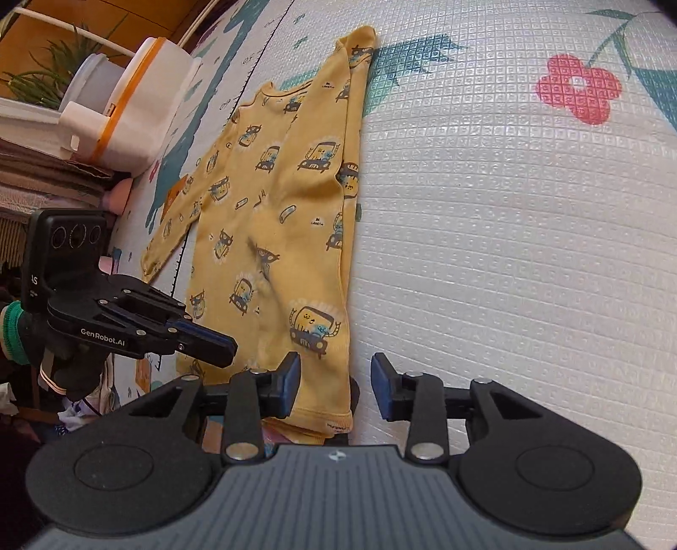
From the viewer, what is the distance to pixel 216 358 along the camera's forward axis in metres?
0.22

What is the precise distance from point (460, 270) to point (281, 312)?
0.412 feet

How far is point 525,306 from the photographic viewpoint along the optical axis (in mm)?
132

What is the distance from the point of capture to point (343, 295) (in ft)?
0.64

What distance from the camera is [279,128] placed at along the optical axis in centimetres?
29.0

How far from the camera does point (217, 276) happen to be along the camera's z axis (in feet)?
0.99

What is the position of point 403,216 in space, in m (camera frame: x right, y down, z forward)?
(0.042, -0.042, 0.185)

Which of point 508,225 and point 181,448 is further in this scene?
point 508,225

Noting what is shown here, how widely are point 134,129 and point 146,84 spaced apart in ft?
0.41

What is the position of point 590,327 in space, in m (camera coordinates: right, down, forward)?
(0.117, 0.019, 0.108)

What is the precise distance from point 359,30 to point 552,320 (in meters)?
0.29

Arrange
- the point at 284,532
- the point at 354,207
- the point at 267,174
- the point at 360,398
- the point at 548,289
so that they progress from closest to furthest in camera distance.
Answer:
the point at 284,532 → the point at 548,289 → the point at 360,398 → the point at 354,207 → the point at 267,174

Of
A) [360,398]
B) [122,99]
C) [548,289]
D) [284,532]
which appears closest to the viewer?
[284,532]

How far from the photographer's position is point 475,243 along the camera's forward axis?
0.15m

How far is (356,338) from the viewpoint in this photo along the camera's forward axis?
19.0 cm

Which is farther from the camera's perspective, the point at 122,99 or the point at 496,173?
the point at 122,99

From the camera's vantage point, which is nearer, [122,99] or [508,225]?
[508,225]

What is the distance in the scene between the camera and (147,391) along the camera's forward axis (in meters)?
0.41

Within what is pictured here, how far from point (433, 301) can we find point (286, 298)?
0.10m

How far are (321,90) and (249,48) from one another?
36.0 centimetres

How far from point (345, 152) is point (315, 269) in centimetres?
8.9

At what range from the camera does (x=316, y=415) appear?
18.0 cm

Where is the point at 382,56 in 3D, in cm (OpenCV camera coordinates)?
(4.2, -20.3, 22.5)
